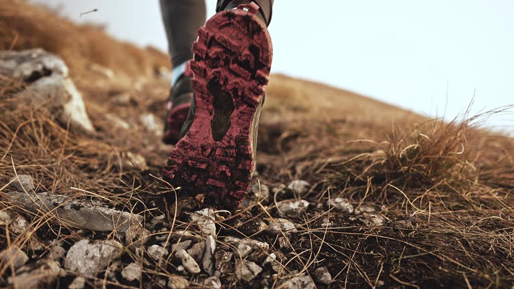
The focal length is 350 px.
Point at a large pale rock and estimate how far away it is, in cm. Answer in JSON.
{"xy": [75, 211], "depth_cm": 44.3}
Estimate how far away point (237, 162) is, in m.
0.460
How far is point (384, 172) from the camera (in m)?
0.639
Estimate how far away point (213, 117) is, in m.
0.458
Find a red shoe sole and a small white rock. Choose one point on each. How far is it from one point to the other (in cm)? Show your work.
Red shoe sole: at (244, 83), depth ≈ 43.9 cm
Small white rock: at (209, 255), depth ≈ 40.2 cm
Offset across the image ≈ 20.7 cm
Depth offset = 43.9 - 40.2 = 3.7 cm
Straight-line distance = √(offset across the image² + depth offset²) = √(20.7² + 3.7²) = 21.0 cm
